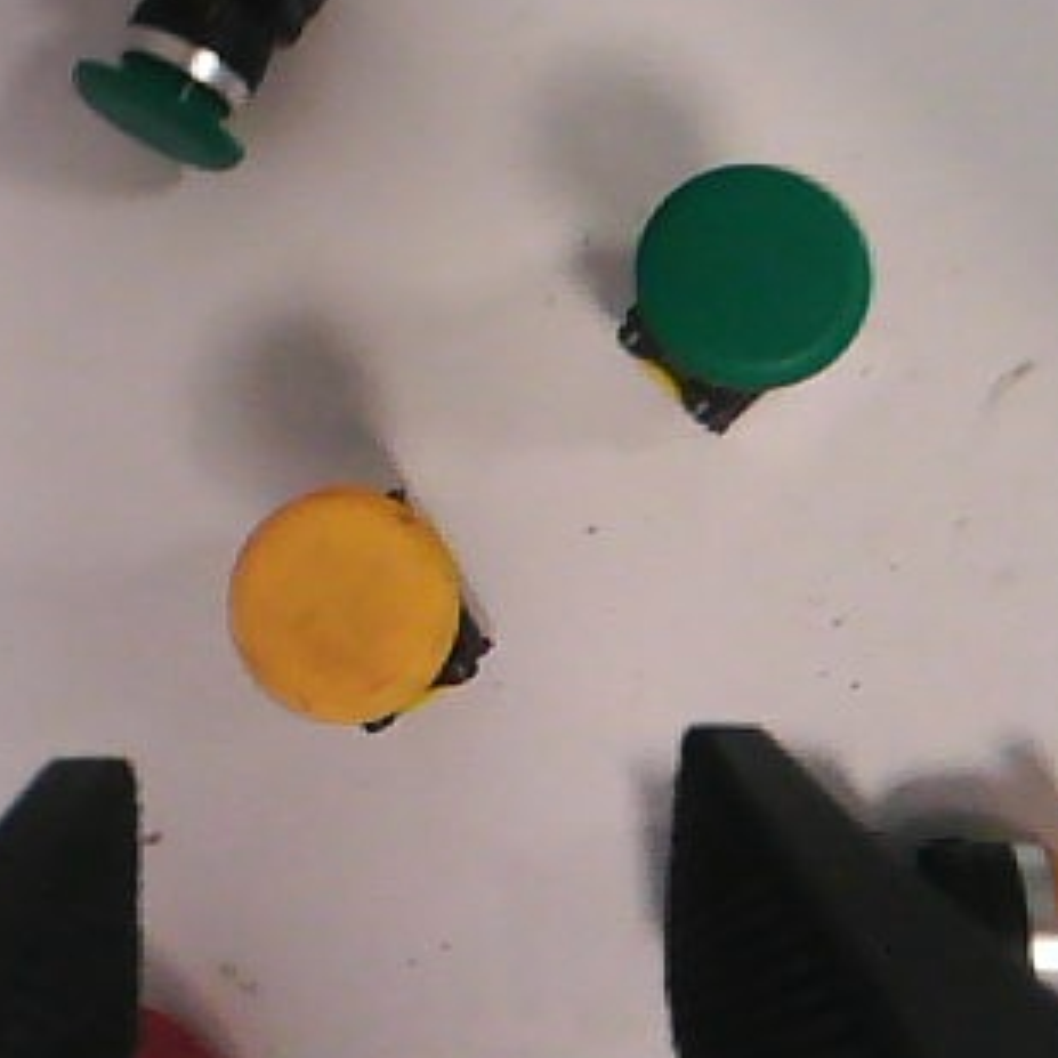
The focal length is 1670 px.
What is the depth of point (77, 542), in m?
0.359
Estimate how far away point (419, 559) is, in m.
0.272
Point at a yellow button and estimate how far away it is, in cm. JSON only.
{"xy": [340, 580], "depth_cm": 27.2}
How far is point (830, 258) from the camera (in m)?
0.274
